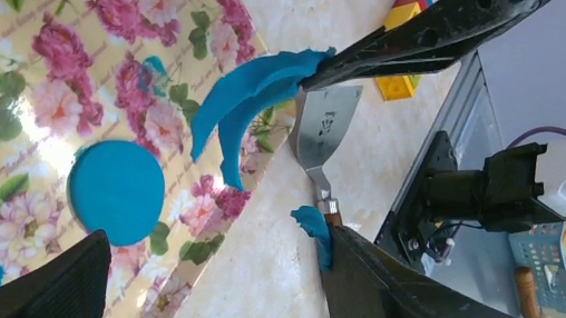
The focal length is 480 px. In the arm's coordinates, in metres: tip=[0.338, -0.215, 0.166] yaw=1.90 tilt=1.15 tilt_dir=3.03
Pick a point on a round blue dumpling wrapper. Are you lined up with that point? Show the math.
Round blue dumpling wrapper: at (115, 179)
Where the gripper would land if lowered vertically: (34, 232)
Error right in the picture ≈ 0.045 m
Error up in the picture ≈ 0.031 m
Picture right, in the arm's axes = (cos(yaw), sin(yaw)) = (cos(1.90), sin(1.90)) = (-0.323, 0.946)
Picture up, in the arm's axes = (-sin(yaw), cos(yaw)) = (-0.946, -0.323)
Move = error right × picture right + error up × picture up = 0.045 × (-0.323, 0.946) + 0.031 × (-0.946, -0.323) = (-0.044, 0.033) m
Target = tip + move = (0.338, -0.215) + (-0.044, 0.033) = (0.294, -0.182) m
Distance to move = √((-0.044)² + 0.033²) = 0.055 m
Lined up (within 0.02 m)? 0.055 ≥ 0.02, so no
